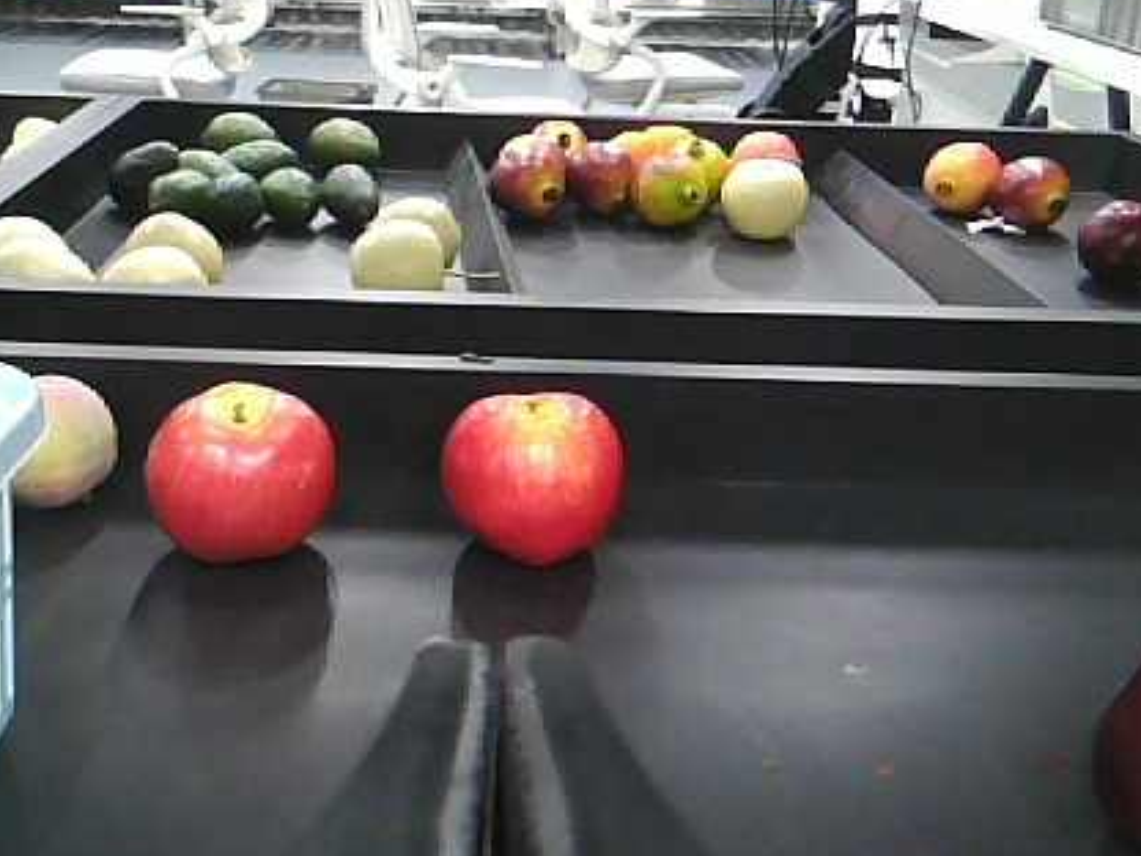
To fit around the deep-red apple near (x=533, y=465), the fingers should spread 0.095 m.
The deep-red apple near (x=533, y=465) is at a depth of 0.697 m.
